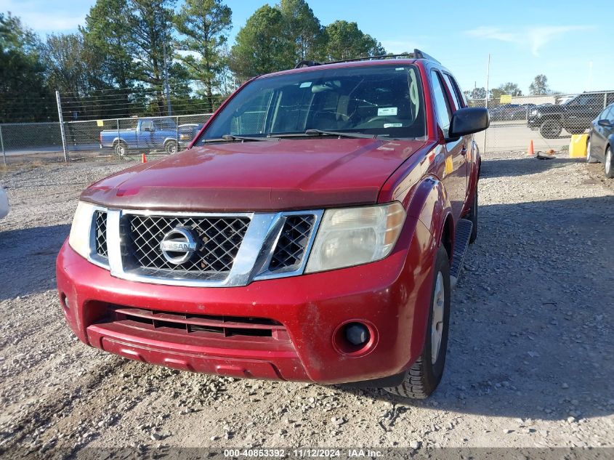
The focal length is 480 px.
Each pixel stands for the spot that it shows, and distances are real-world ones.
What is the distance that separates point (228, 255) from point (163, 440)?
3.23 feet

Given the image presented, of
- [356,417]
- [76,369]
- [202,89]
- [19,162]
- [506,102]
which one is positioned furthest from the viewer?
[202,89]

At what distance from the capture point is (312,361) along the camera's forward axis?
1953 mm

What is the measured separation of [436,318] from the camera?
8.04 ft

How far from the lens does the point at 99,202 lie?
2.38m

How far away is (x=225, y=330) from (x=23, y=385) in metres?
1.57

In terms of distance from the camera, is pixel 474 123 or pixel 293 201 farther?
pixel 474 123

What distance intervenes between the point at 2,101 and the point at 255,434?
134 ft

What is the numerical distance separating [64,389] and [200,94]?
3530cm

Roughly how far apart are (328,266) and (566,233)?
4773 millimetres

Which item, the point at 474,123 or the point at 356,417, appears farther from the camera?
the point at 474,123

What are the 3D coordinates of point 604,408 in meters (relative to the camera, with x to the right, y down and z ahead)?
(1.47, 0.88, 2.38)

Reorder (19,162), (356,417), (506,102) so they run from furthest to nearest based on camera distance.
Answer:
(19,162) → (506,102) → (356,417)

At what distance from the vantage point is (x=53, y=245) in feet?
19.5

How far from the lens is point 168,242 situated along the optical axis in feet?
6.89

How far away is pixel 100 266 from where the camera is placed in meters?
2.30

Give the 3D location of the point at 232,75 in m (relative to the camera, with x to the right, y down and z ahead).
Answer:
(-6.51, -13.59, 42.28)

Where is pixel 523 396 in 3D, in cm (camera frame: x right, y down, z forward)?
(113, 86, 250)

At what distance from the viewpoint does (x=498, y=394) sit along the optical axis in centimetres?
253

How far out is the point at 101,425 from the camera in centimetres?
240

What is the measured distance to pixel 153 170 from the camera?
264 cm

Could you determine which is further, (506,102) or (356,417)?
(506,102)

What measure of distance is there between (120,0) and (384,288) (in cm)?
4791
